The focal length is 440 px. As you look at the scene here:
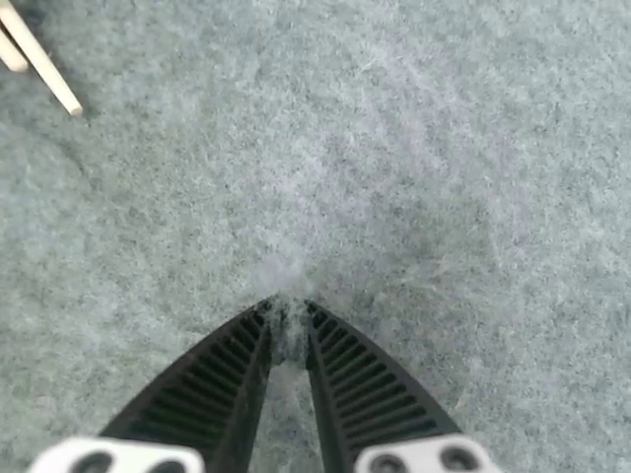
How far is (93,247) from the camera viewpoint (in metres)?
0.144

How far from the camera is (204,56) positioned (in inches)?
6.76

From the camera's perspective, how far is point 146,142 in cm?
15.7

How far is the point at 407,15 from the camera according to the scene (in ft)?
0.689

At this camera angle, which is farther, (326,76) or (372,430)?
(326,76)

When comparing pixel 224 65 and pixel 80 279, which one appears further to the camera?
pixel 224 65

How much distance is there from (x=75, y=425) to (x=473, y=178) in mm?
176

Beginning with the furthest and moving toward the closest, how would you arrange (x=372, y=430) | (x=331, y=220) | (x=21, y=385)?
(x=331, y=220) → (x=21, y=385) → (x=372, y=430)

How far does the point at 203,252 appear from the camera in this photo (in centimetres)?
15.4

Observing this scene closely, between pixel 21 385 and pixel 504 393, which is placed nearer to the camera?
pixel 21 385

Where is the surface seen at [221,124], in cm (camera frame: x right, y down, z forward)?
(-3.9, -4.2, 16.7)

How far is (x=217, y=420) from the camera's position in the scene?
0.279 feet

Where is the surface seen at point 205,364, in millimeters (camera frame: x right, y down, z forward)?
(-27, 29, 101)

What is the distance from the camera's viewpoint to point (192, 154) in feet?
0.530

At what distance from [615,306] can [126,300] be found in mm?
211

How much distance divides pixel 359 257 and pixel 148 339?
80mm

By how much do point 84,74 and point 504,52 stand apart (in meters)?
0.191

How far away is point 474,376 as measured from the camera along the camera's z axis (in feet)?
0.578

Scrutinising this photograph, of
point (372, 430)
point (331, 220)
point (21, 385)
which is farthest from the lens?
point (331, 220)

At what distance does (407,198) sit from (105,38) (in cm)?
12.9

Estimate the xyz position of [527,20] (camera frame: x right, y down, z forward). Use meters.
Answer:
(0.108, -0.115, 0.236)

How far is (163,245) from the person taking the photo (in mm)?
151

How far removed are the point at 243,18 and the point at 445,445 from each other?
6.78 inches
